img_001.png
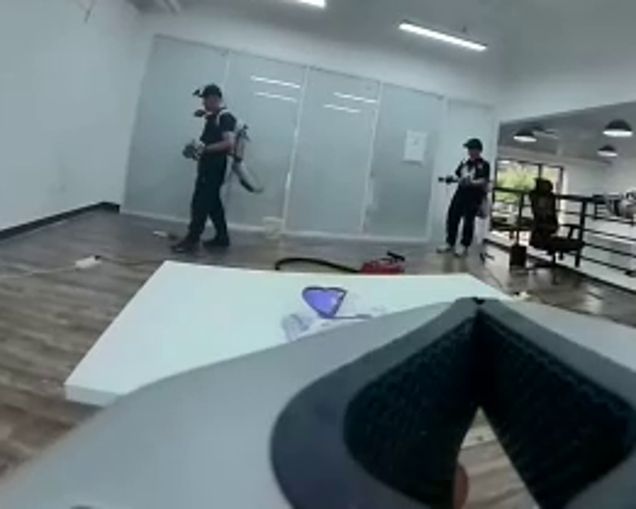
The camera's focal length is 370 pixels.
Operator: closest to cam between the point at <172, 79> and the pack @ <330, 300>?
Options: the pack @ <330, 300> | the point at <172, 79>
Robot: the pack @ <330, 300>
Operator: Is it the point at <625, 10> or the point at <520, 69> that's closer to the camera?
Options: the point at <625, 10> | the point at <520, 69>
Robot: the point at <625, 10>
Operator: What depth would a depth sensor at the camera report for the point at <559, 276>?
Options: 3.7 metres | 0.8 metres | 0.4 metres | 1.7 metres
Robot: 3.7 metres
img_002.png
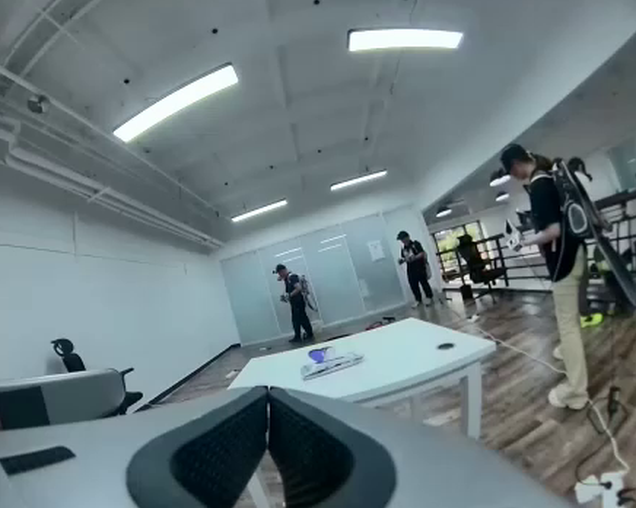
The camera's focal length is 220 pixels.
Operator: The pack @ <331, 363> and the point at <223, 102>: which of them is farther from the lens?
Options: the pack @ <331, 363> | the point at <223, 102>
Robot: the point at <223, 102>
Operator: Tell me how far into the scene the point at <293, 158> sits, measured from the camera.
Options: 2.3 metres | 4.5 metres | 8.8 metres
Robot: 4.5 metres
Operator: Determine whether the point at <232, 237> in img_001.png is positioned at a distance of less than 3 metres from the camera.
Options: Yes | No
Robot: No
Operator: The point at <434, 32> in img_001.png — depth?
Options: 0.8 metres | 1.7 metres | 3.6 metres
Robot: 3.6 metres
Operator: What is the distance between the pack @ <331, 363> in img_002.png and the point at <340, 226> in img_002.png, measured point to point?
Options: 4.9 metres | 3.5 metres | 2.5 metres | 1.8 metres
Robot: 4.9 metres
